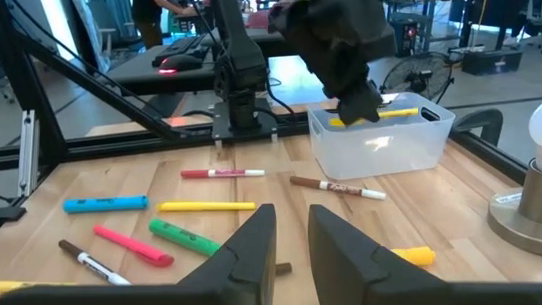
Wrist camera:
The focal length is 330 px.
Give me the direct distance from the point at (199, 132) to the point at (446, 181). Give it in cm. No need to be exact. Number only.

43

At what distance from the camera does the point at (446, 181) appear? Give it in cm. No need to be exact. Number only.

47

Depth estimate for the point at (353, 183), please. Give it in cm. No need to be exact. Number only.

48

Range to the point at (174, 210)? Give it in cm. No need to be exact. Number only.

44

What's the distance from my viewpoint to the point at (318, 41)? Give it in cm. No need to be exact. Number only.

41

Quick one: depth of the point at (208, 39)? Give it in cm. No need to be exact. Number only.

111

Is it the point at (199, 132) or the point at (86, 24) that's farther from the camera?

point at (86, 24)

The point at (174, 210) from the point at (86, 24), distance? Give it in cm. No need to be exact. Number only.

416

